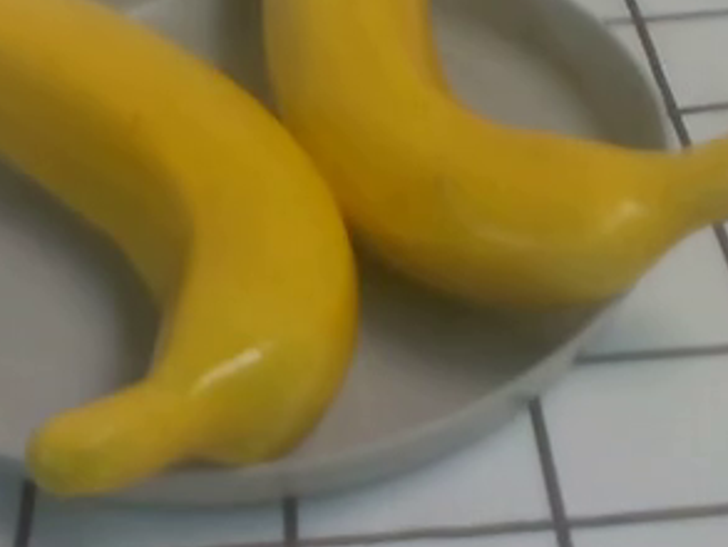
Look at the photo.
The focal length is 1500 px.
please estimate depth for the spot at (224, 36)
[1] 27.6 inches
[2] 87.6 inches
[3] 15.5 inches
[4] 49.2 inches
[3]
How much farther than the spot at (493, 145) is the spot at (505, 103) from the camera?
[1] 0.4 inches
[2] 0.8 inches
[3] 2.9 inches
[4] 1.5 inches
[3]
If I'm looking through this camera, how far away is the spot at (386, 242)?
[1] 4.4 inches
[2] 7.2 inches
[3] 11.9 inches
[3]
What is the distance between the camera and the spot at (326, 3)?
[1] 23.1 inches
[2] 13.0 inches
[2]
If I drew a straight line from the spot at (386, 242) to the spot at (326, 3), how long would it be?
[1] 1.5 inches
[2] 2.4 inches
[2]
The spot at (65, 234) is how far from the camera?
[1] 4.0 inches
[2] 9.0 inches
[3] 13.4 inches
[4] 6.0 inches
[3]
